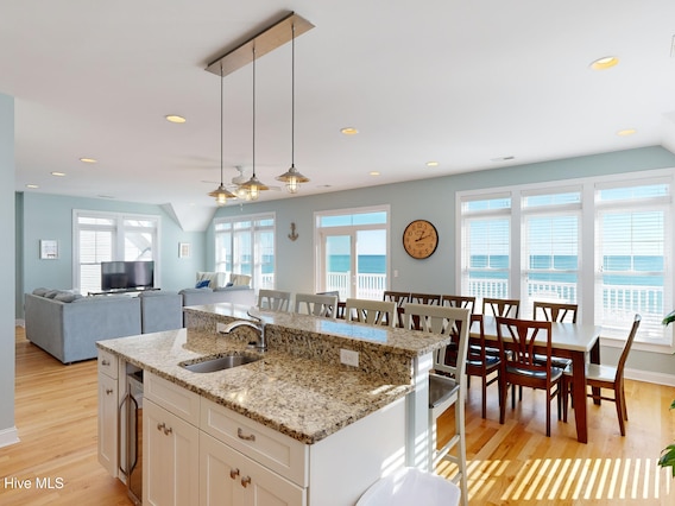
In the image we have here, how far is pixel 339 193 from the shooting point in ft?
24.3

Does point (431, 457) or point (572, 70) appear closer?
point (431, 457)

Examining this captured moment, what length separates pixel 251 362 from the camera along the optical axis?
7.01 ft

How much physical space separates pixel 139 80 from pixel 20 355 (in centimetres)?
490

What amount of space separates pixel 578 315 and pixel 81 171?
7.17m

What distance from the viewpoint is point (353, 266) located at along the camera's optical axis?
722 centimetres

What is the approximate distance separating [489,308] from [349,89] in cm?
396

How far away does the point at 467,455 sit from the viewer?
278cm

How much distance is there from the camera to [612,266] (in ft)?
14.9

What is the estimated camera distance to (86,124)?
357cm

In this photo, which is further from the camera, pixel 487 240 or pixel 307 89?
pixel 487 240

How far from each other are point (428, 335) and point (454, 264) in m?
3.98

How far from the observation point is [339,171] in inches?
221

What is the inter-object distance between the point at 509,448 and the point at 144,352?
8.78ft

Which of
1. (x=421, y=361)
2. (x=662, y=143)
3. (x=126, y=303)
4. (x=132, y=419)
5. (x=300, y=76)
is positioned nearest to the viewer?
(x=421, y=361)

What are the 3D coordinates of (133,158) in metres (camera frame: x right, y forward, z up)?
(-2.62, 4.90, 1.21)

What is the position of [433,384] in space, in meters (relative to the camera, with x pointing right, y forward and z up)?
(0.56, 2.24, -0.77)

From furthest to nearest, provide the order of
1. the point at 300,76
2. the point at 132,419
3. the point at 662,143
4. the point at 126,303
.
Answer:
the point at 126,303
the point at 662,143
the point at 300,76
the point at 132,419

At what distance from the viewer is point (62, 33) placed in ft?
6.84

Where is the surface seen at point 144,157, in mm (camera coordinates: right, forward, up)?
(-2450, 4844, 1213)

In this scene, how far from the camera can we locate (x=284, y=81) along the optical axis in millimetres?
2682

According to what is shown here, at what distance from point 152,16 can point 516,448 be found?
365 centimetres

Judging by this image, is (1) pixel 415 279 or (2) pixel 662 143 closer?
(2) pixel 662 143
